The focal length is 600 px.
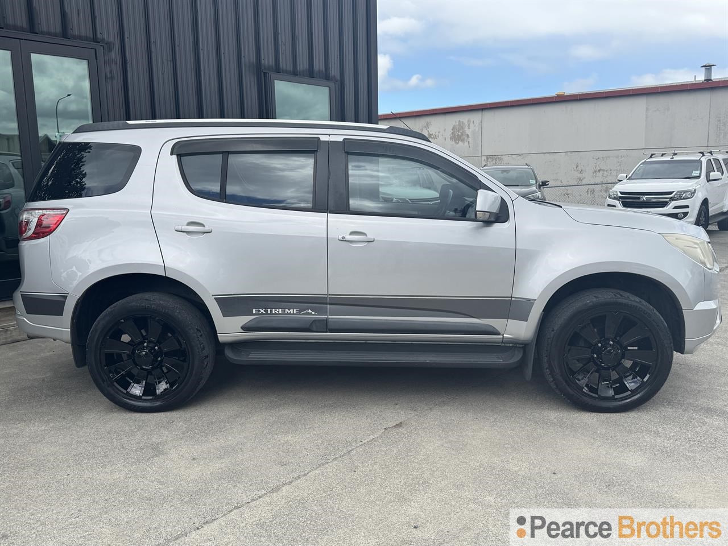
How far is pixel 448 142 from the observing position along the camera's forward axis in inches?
932

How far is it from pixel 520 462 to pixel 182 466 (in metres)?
1.86

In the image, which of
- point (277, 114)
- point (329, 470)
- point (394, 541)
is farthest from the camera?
point (277, 114)

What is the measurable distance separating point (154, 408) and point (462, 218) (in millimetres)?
2423

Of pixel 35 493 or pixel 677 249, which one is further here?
pixel 677 249

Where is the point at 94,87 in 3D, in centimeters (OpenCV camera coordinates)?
(-300, -206, 664)

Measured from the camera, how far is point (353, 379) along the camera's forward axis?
15.4 feet

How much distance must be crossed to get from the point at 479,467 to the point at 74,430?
2522 mm

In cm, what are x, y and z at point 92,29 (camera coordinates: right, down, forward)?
(-297, -267, 655)

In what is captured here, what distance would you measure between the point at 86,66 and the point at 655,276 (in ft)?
20.0

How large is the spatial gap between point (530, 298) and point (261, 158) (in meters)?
2.03

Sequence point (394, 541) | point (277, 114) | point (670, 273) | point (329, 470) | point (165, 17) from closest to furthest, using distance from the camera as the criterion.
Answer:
1. point (394, 541)
2. point (329, 470)
3. point (670, 273)
4. point (165, 17)
5. point (277, 114)

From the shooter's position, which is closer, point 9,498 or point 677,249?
point 9,498

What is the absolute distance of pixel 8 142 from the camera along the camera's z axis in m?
6.21

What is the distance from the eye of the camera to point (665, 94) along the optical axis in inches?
739

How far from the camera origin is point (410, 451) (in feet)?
11.2

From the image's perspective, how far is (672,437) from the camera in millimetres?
3596

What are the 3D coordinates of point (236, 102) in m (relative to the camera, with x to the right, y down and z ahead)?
(-1.66, -2.23, 7.82)

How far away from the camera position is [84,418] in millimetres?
3979

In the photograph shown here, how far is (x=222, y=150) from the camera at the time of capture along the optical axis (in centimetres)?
406

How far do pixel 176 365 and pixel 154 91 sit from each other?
428cm

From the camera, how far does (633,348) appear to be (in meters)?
3.95
